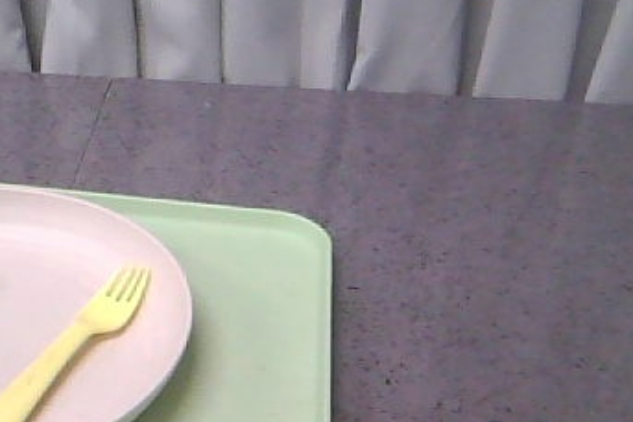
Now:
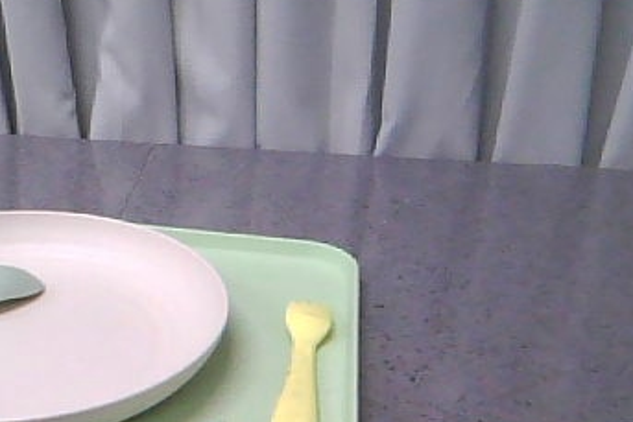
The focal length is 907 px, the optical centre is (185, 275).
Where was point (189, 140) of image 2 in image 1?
[149, 74]
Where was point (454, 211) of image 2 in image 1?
[433, 161]
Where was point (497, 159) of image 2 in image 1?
[478, 93]
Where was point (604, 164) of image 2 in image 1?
[590, 99]
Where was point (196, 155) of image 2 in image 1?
[157, 92]
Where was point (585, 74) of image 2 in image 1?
[576, 2]
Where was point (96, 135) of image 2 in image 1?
[49, 68]
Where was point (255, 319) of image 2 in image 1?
[223, 310]
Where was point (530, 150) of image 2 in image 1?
[514, 82]
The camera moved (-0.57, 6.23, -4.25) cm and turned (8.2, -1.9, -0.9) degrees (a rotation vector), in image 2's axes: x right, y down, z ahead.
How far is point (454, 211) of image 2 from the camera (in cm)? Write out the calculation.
Same point in image 1: (433, 161)
Lens distortion: small
Corrected for the turn = (433, 161) rotated by (-8.2, 1.9, 0.9) degrees = (464, 295)
Shift in y = 295 - 211 = 84 px
Pixels from centre = 295 - 275 = 20 px
Depth = (focal length × move down - pixels from centre × move ahead) / shift = (907 × 6.23 - 20 × (-4.25)) / 84 = (5650.61 - (-85)) / 84 = 5735.61 / 84 = 68.3 cm
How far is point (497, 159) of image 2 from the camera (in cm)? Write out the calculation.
Same point in image 1: (478, 93)
Lens distortion: small
Corrected for the turn = (478, 93) rotated by (-8.2, 1.9, 0.9) degrees = (508, 229)
Shift in y = 229 - 159 = 70 px
Pixels from centre = 229 - 275 = -46 px
Depth = (focal length × move down - pixels from centre × move ahead) / shift = (907 × 6.23 - (-46) × (-4.25)) / 70 = (5650.61 - 195.5) / 70 = 5455.11 / 70 = 77.9 cm
